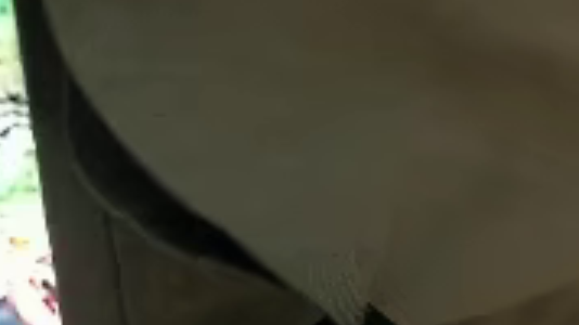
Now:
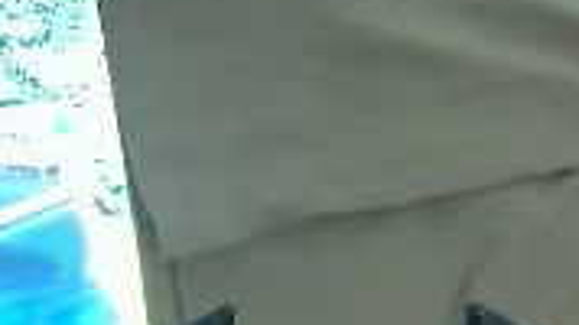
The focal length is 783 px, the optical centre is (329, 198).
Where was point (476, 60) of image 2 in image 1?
out of view
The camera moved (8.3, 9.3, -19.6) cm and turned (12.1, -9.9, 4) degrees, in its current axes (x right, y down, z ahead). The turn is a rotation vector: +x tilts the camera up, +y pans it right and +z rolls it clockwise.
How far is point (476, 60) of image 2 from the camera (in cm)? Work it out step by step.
Same point in image 1: out of view, so can't triangulate
Depth by eye ~ 50.7 cm
